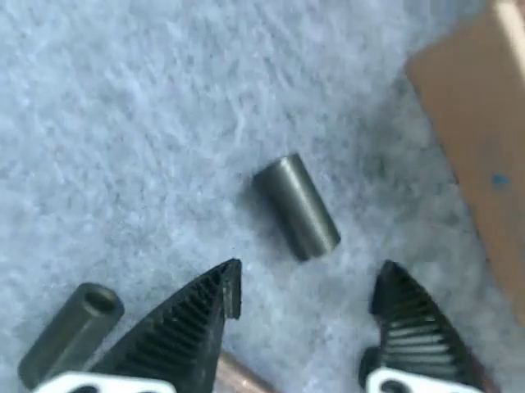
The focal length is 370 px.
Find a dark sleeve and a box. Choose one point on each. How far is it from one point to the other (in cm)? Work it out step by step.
Dark sleeve: pixel (297, 207), depth ≈ 12.0 cm
Box: pixel (477, 115), depth ≈ 10.8 cm
Gap across the image ≈ 5.8 cm
Depth gap = 12.0 - 10.8 = 1.2 cm
Total distance = √(gap across the image² + depth gap²) = √(5.8² + 1.2²) = 5.9 cm
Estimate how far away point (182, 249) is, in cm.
13.4
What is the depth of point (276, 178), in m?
0.119
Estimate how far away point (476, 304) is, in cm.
14.5
